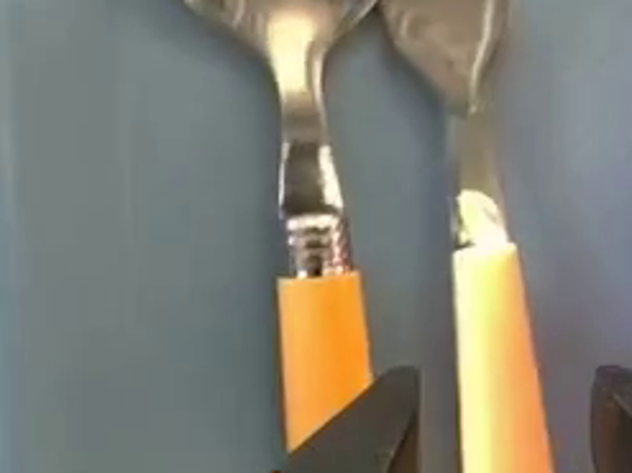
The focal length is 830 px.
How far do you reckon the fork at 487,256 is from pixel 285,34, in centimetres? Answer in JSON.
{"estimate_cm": 4.6}
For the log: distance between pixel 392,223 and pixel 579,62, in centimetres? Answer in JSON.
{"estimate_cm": 4.3}
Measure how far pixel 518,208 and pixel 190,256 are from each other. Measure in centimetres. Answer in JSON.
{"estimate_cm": 5.5}
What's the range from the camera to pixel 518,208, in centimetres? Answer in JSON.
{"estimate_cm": 13.9}
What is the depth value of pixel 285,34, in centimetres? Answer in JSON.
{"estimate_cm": 12.8}
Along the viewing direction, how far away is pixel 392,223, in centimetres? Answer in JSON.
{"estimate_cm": 13.6}
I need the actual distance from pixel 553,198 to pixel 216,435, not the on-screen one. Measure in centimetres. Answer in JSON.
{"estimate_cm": 6.9}
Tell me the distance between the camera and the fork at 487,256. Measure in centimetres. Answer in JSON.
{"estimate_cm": 13.0}
